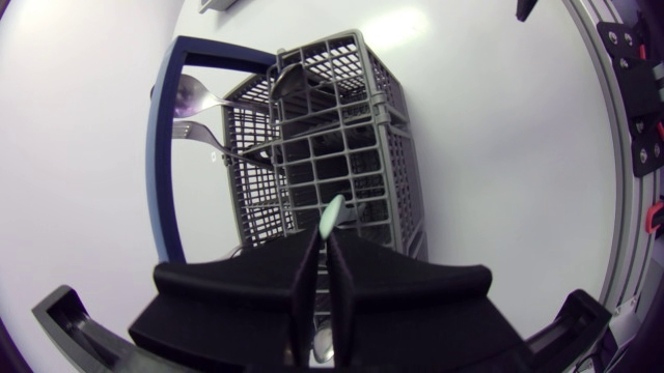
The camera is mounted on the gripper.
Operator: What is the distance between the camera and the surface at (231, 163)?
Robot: roughly 209 millimetres
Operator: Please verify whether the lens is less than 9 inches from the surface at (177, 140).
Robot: no
